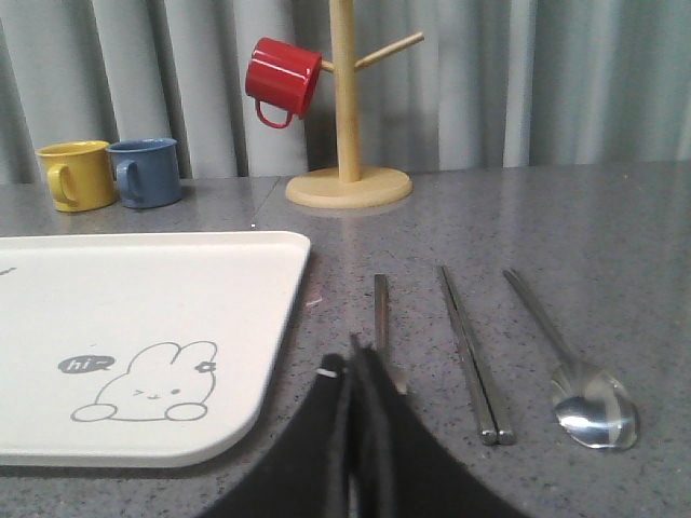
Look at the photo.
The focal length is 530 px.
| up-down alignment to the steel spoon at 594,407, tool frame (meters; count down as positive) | 0.087 |
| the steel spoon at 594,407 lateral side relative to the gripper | right |
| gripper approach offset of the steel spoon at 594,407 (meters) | 0.111 |
